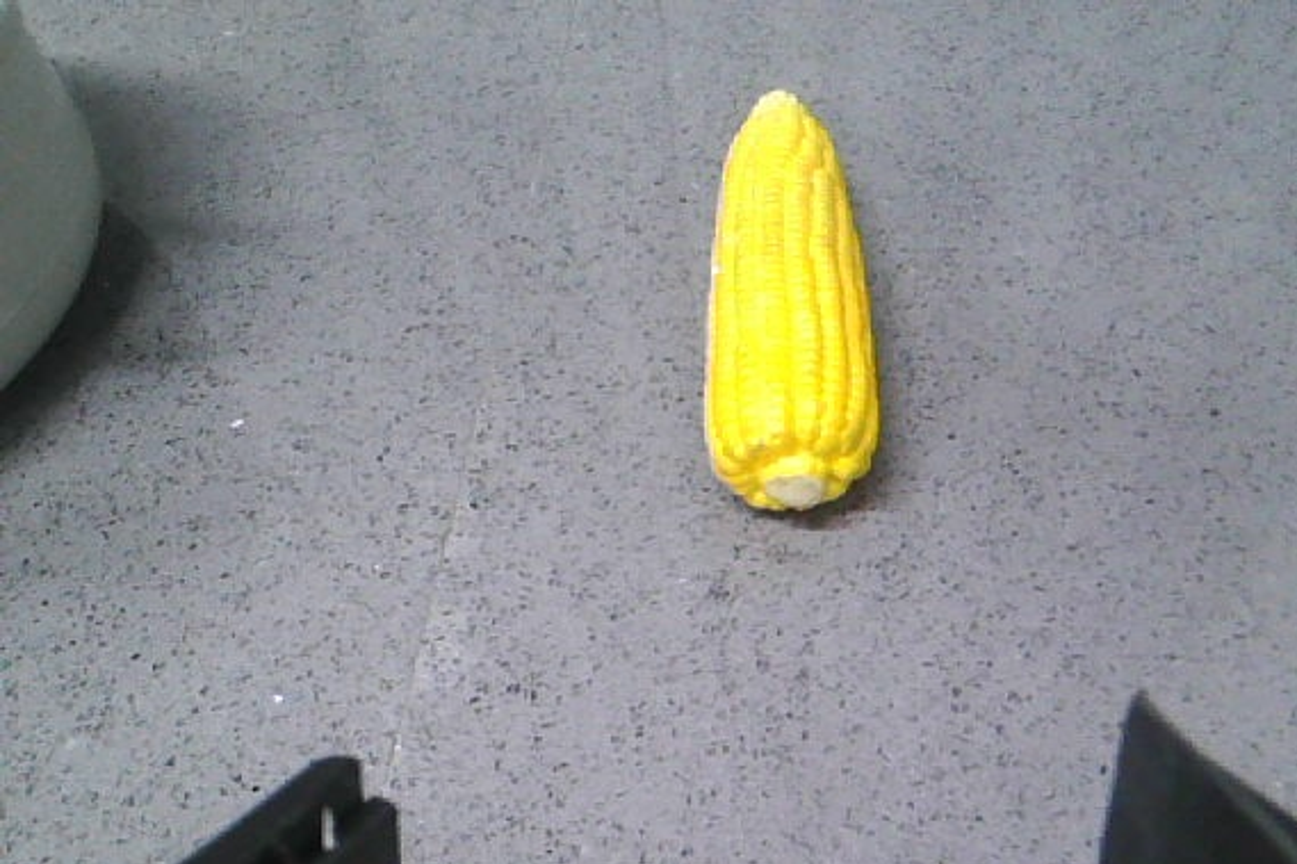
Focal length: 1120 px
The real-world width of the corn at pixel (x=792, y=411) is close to 4.8 centimeters.
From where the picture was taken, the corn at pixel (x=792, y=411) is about 31.1 centimeters away.
